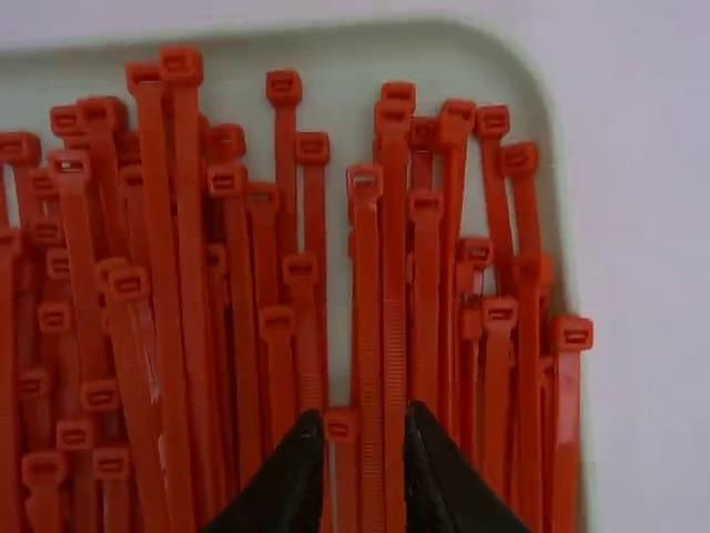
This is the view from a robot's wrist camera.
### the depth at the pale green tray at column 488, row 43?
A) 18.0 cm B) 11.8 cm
B)

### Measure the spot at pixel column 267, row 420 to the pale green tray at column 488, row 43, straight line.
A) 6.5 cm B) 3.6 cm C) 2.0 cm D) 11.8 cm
D)

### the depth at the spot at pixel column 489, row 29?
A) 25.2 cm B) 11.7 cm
B)

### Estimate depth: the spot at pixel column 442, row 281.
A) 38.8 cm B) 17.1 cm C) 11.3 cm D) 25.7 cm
C)

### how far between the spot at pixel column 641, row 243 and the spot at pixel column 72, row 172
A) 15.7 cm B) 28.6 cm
A)

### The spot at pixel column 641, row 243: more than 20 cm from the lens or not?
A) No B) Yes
A)

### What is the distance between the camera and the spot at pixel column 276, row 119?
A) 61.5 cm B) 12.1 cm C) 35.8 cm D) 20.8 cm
B)

